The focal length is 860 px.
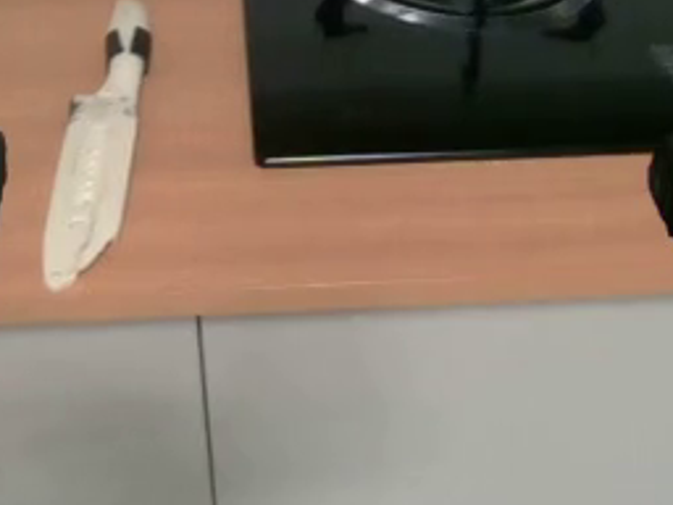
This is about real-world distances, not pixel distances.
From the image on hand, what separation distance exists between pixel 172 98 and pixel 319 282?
0.563 feet

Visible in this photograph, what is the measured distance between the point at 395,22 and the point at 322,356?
0.25 metres

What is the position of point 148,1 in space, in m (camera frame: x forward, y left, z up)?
(0.619, 0.142, 0.187)

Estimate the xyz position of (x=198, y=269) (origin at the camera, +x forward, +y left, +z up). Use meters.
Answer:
(0.441, 0.072, -0.008)

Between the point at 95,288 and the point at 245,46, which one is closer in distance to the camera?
the point at 95,288

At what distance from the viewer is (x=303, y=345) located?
1.602 ft

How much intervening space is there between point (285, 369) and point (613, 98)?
10.59 inches

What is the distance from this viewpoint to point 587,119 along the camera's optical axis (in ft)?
1.76

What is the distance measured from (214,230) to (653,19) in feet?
1.22

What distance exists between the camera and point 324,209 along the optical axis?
47.3cm

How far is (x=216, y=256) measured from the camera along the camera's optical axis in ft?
1.47

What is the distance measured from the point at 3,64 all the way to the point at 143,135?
128 millimetres

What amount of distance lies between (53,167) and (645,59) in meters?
0.40

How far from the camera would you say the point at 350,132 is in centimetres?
51.6

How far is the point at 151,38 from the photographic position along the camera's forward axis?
568 mm

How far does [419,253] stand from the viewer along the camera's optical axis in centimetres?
46.0

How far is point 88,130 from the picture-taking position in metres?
0.48

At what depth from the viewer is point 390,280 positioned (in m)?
0.45

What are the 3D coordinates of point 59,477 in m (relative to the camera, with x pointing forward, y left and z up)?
(0.582, 0.189, -0.151)
